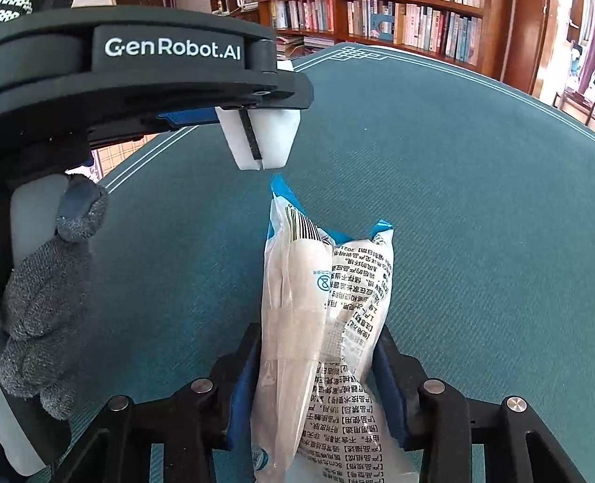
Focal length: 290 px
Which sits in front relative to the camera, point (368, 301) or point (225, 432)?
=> point (225, 432)
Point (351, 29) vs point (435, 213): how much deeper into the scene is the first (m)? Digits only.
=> 1.018
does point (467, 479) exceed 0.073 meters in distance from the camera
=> Nope
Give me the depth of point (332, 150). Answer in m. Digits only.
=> 0.214
